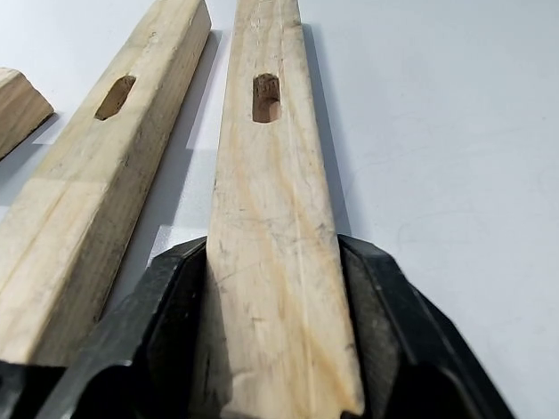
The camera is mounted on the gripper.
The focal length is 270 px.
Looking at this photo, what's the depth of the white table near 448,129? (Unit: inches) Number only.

4.9

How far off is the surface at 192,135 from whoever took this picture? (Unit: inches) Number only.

5.5

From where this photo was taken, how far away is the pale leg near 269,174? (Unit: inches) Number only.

3.8

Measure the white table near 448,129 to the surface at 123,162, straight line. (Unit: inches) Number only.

5.3

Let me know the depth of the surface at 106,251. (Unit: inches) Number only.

3.5

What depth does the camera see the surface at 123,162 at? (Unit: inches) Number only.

4.0

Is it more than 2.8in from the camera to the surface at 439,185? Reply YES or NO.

YES

